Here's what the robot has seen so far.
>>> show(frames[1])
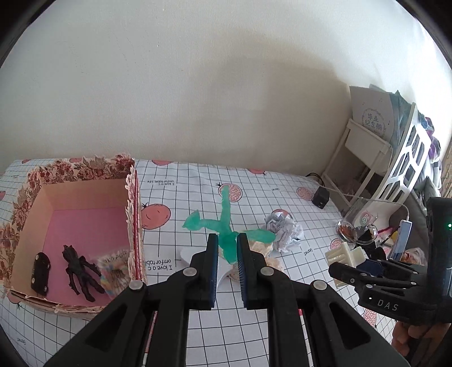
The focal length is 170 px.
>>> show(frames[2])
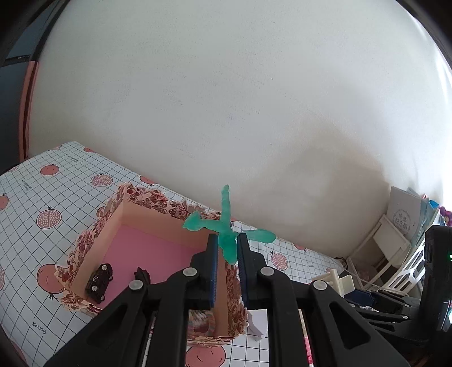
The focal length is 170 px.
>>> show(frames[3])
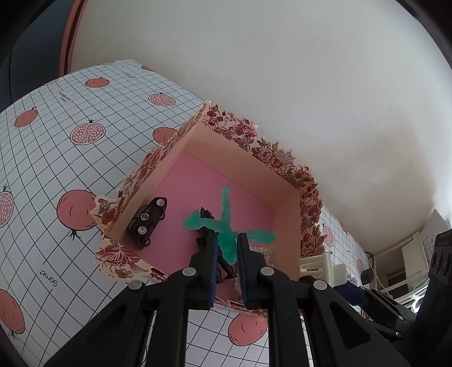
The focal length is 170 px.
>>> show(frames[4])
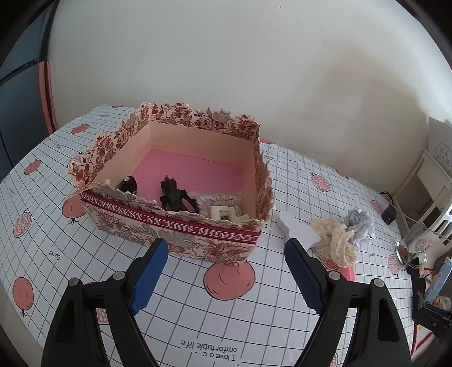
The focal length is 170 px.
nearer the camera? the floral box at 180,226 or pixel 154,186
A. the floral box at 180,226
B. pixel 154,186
A

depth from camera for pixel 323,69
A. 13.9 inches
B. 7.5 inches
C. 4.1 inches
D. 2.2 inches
A

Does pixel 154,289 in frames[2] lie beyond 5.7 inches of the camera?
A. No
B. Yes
A

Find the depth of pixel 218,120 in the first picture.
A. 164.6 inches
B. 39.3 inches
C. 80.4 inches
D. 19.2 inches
D

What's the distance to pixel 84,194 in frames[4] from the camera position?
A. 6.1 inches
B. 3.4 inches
A

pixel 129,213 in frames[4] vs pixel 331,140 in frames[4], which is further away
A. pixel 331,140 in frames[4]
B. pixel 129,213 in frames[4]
A

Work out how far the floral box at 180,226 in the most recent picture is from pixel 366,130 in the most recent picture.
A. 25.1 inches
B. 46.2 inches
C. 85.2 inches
A

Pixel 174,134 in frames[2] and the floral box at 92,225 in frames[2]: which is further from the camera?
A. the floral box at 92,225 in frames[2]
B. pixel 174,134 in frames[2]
B

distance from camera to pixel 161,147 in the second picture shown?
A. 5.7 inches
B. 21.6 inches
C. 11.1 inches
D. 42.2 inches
B

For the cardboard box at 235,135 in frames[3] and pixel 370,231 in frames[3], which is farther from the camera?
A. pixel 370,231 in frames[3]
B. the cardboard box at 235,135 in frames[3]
A

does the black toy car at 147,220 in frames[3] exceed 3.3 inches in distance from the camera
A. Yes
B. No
A

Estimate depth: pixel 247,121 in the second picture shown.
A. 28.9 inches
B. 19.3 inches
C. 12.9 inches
B

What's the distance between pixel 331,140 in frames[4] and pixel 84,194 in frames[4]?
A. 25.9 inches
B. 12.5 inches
A

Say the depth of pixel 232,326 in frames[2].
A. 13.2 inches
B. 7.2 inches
B

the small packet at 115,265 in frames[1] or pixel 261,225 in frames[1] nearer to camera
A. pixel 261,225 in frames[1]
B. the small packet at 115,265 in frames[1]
B

